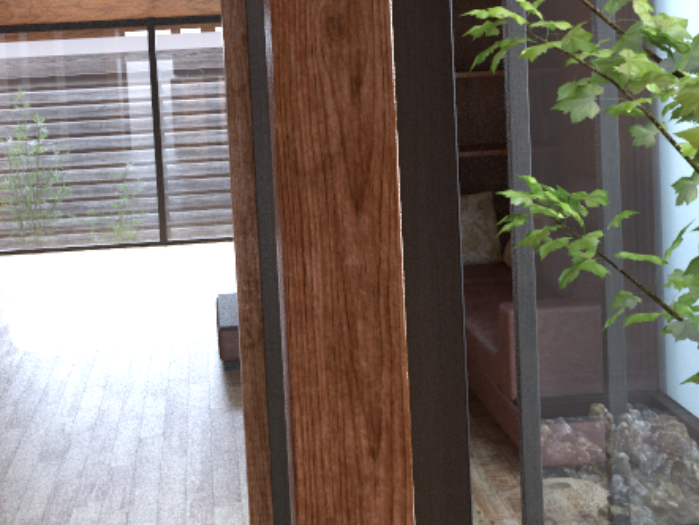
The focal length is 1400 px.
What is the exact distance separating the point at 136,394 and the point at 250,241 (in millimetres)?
2401

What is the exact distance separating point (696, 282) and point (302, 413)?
1541 millimetres

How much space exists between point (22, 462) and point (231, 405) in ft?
2.94

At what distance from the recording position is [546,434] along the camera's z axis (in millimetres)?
3439

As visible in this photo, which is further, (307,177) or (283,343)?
(283,343)

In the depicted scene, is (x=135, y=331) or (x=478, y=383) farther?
(x=135, y=331)

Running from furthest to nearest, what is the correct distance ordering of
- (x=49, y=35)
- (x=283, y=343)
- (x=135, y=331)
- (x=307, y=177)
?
1. (x=49, y=35)
2. (x=135, y=331)
3. (x=283, y=343)
4. (x=307, y=177)

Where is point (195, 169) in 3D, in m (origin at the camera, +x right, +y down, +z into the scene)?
(-1.06, -0.63, 9.56)

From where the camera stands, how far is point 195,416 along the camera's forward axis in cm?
517

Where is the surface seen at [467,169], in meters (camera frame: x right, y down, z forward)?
(0.60, -0.47, 7.12)

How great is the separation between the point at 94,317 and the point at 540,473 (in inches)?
162

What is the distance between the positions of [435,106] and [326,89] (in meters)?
0.12

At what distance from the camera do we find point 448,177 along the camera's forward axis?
4.02ft

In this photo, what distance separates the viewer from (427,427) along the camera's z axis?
4.13ft

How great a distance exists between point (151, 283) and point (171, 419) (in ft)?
9.84

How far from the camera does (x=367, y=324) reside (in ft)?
3.88

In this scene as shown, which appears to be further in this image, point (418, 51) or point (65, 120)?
point (65, 120)

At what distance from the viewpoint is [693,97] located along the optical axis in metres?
1.72

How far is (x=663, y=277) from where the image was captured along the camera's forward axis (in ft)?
11.2

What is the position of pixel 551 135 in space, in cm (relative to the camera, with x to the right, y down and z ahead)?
(48, -30, 333)

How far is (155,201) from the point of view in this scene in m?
9.56

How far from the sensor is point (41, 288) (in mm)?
8078

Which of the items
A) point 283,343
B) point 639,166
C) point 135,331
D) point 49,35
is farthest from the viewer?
point 49,35
